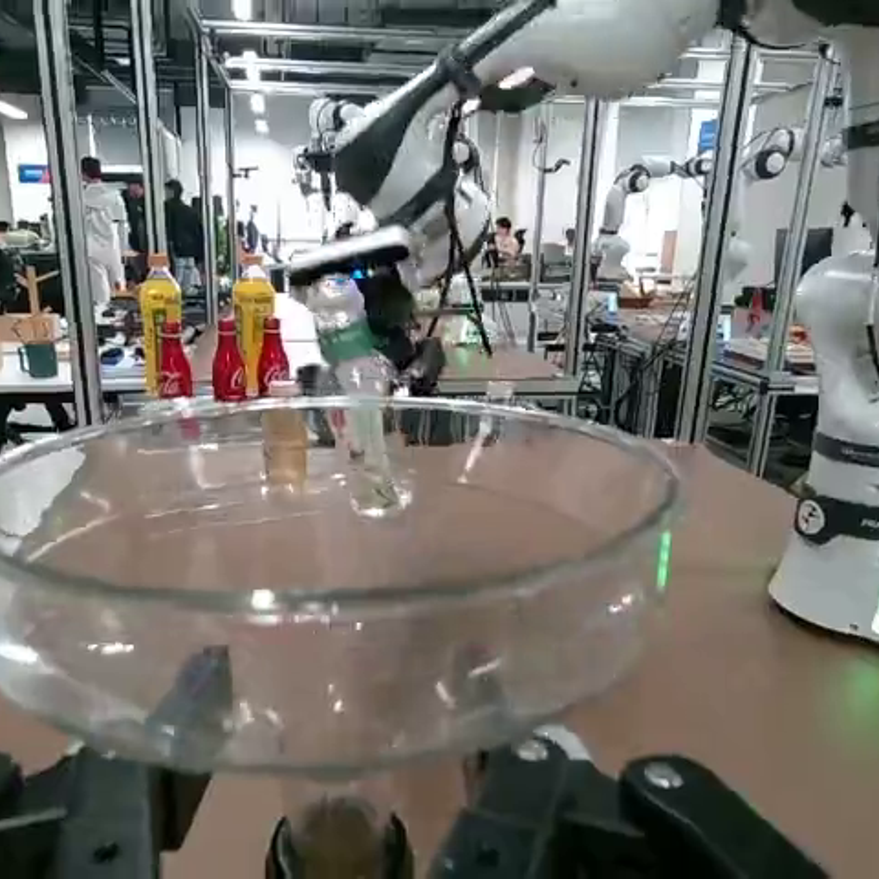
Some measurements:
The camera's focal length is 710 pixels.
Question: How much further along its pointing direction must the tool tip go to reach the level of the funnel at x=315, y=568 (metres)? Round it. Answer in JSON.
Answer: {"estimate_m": 0.03}

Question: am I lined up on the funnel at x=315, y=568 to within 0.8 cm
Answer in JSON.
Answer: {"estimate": false}

